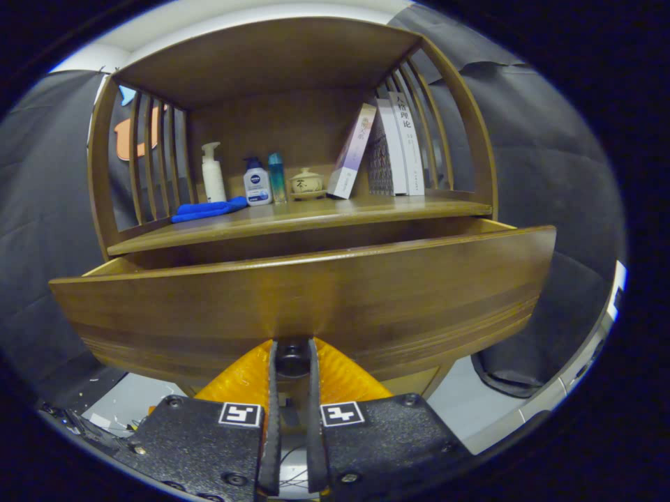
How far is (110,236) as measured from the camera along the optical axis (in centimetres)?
19.6

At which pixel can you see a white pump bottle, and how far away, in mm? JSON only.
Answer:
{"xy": [212, 173], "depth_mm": 430}

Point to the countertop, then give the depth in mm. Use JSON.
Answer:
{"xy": [332, 213], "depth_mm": 242}

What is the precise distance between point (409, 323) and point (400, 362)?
0.047m

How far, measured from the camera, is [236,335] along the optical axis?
0.132 meters

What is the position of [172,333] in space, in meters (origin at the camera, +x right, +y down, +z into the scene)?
(-0.119, 0.073, 0.125)

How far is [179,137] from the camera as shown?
0.410 m

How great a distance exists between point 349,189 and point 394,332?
329mm

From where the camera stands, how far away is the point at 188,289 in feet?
0.386

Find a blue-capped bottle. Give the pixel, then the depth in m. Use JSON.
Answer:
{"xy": [257, 183], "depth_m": 0.495}

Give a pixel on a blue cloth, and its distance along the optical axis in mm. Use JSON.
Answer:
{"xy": [208, 209], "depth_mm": 397}

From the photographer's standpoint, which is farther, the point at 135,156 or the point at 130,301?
the point at 135,156

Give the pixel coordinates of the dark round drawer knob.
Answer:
(292,357)

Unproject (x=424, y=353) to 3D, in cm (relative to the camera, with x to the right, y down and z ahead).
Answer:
(8.2, 9.9, 16.4)

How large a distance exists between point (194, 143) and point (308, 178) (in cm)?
34.9

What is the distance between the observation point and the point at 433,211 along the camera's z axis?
242mm

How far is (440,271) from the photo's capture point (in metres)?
0.141

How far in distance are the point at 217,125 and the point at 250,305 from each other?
58.9 centimetres

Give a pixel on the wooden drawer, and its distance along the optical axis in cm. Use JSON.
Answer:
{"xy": [304, 307], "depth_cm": 13.3}

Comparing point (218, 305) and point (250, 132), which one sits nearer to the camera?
point (218, 305)

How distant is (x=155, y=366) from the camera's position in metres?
0.129

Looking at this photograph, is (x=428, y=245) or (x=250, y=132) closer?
(x=428, y=245)

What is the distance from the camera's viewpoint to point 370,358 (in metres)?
0.155
